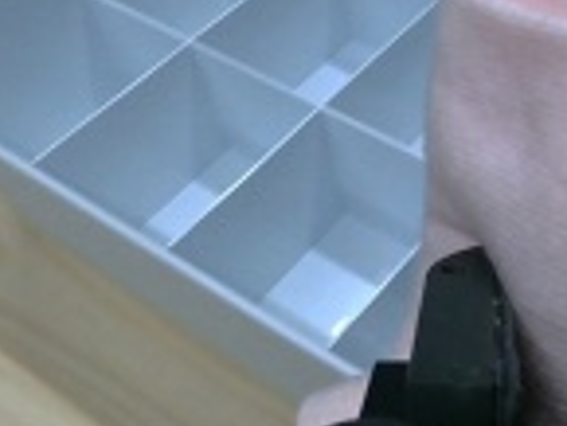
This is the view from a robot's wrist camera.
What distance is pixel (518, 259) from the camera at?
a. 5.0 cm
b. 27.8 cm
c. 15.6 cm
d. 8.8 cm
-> d
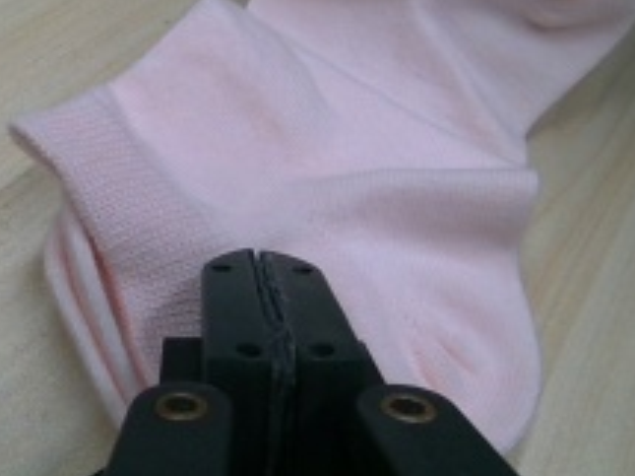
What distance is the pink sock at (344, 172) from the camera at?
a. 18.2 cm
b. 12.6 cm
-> b
